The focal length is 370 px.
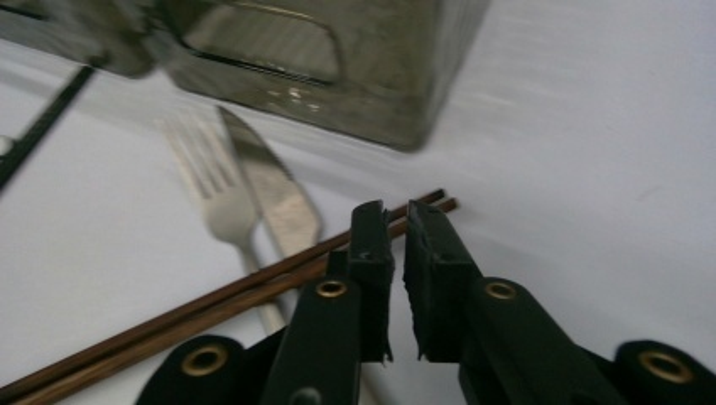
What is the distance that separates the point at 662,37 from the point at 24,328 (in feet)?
1.06

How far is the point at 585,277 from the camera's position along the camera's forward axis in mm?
131

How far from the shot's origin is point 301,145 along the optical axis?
177 mm

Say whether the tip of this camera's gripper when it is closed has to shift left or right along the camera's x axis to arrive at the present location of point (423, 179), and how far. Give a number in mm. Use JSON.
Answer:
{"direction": "right", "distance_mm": 20}

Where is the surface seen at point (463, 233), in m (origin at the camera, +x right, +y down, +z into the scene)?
(0.042, 0.012, 0.146)

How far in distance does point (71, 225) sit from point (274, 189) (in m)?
0.10

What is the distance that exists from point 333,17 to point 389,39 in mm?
20

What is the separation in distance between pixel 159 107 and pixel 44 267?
3.73 inches

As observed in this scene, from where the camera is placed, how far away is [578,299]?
127mm

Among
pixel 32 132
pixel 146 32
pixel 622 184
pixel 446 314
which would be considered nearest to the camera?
pixel 446 314

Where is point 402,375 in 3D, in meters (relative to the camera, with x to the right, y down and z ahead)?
(0.015, 0.057, 0.121)

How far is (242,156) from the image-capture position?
175 mm

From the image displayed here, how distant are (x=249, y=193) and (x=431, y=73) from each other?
9.2cm

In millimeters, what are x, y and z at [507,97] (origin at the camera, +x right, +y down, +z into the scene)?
(74, -52, 180)

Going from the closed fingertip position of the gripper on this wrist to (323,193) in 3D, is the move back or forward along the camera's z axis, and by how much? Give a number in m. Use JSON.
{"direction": "forward", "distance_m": 0.049}

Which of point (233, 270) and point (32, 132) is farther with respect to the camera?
point (32, 132)

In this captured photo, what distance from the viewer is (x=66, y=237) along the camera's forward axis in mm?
165

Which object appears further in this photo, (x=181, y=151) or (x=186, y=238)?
(x=181, y=151)

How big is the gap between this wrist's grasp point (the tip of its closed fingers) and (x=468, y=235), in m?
0.05

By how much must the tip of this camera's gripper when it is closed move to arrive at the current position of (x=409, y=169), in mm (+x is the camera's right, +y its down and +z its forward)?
(14, -21, 52)

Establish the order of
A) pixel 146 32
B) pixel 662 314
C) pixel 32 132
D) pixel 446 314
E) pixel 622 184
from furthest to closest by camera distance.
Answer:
pixel 32 132
pixel 146 32
pixel 622 184
pixel 662 314
pixel 446 314

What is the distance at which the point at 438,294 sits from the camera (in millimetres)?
72

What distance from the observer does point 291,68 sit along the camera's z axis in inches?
5.94

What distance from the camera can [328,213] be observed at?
15.6 centimetres

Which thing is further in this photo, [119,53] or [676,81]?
[119,53]

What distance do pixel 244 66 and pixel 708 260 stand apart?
0.19m

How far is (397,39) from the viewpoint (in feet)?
0.39
